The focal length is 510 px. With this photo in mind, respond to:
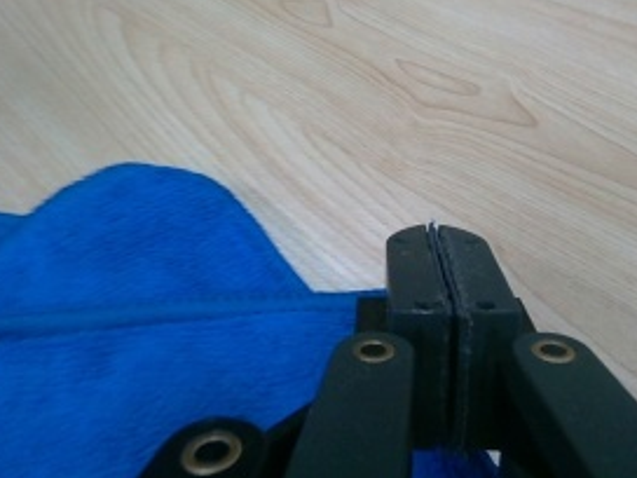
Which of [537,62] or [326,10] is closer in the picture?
[537,62]

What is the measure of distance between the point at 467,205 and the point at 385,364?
0.102 meters

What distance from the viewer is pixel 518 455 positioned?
0.069 meters

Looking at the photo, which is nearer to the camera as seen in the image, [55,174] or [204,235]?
[204,235]

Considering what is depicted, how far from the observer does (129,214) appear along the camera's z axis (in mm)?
154

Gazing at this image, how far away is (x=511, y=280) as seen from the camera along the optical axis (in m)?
0.142

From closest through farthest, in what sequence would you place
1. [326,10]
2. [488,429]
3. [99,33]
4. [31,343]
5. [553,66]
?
[488,429] → [31,343] → [553,66] → [326,10] → [99,33]

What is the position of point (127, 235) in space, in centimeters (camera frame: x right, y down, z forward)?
(-5.3, -0.1, 15.2)

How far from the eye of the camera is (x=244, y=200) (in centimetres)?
17.7

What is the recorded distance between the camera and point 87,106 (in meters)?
0.218

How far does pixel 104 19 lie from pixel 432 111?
16.5 cm

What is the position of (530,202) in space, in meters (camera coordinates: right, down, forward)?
(0.067, -0.012, 0.154)

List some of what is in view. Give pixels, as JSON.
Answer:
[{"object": "cloth", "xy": [106, 343]}]

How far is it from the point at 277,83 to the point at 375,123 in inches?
1.83

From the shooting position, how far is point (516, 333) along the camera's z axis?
0.078 meters

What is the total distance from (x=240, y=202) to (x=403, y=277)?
0.083m

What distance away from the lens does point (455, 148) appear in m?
0.171

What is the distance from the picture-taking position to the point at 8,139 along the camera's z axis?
217mm
